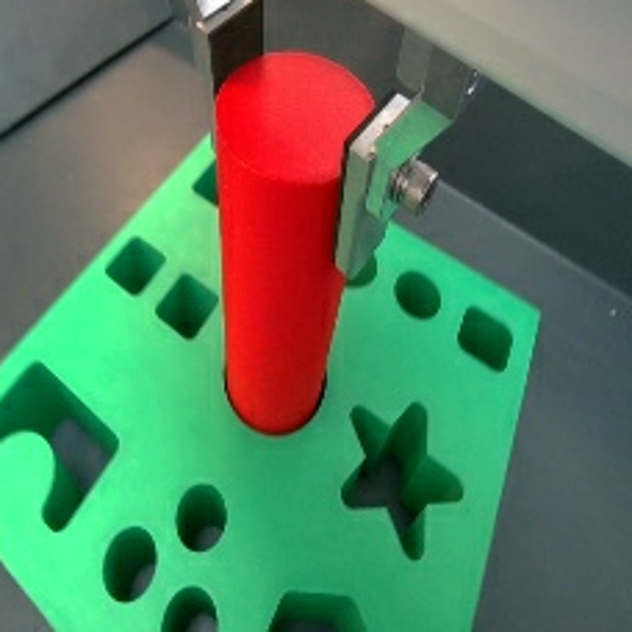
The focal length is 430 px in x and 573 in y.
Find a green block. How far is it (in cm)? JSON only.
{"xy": [109, 467], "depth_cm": 19.5}
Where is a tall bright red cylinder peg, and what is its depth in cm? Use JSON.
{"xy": [284, 120], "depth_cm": 13.1}
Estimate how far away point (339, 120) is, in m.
0.132
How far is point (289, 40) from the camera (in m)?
0.430
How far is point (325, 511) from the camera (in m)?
0.189
